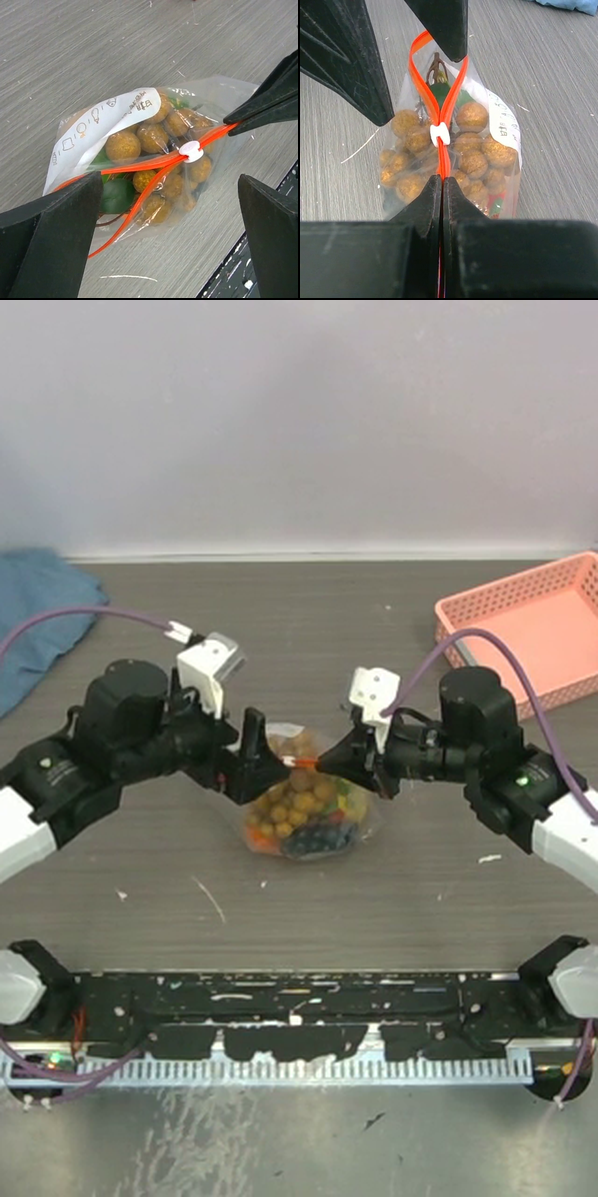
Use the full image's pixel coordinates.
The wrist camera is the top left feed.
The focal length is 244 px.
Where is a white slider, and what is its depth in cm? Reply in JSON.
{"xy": [190, 150], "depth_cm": 16.8}
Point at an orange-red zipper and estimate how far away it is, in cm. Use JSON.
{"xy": [160, 163], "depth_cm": 16.6}
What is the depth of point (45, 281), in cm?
8.3
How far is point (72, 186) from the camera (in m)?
0.12
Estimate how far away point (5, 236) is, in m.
0.06
